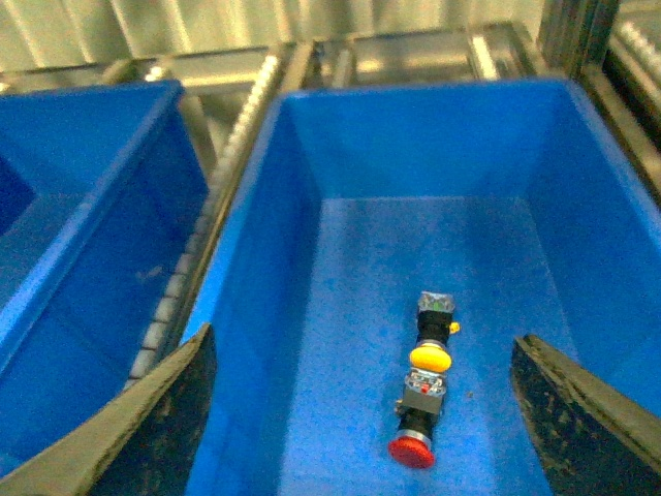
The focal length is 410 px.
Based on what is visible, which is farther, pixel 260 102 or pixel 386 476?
pixel 260 102

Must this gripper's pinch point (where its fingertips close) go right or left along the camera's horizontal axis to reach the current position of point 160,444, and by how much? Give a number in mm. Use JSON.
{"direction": "left", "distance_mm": 37}

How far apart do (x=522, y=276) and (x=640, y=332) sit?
0.170 m

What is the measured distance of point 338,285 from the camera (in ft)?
1.649

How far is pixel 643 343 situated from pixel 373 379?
0.228m

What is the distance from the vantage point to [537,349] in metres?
0.089

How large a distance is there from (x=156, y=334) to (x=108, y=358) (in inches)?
2.03

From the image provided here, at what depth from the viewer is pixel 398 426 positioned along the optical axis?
0.376 m

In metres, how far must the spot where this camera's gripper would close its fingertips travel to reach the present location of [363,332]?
0.360

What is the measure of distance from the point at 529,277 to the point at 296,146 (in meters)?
0.335

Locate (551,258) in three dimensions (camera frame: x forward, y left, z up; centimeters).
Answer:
(47.8, -25.7, -0.7)

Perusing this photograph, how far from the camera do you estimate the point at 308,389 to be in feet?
1.358

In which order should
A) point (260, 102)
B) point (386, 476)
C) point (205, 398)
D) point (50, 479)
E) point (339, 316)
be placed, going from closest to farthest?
point (50, 479) → point (205, 398) → point (386, 476) → point (339, 316) → point (260, 102)

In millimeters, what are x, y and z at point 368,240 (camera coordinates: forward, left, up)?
(550, -50, 17)

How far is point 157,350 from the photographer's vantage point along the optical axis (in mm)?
432

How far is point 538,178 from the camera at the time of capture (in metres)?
0.523

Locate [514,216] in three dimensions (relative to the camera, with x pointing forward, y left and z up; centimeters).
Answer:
(54.7, -24.6, 4.9)

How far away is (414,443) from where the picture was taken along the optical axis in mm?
326

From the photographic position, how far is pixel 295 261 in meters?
0.533

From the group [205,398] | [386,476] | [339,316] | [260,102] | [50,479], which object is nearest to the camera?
[50,479]

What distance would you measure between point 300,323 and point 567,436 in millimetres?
405

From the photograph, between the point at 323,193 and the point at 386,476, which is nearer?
the point at 386,476

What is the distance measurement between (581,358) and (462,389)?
122 millimetres

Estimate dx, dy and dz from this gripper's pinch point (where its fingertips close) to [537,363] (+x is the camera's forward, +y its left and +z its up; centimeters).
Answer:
(-1.5, -3.5, -0.1)

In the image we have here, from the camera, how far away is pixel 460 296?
47.0 cm

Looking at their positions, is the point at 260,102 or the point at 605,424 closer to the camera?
the point at 605,424

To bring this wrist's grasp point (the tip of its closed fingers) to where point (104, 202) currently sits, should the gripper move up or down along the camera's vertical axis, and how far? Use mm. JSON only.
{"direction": "up", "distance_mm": 74}
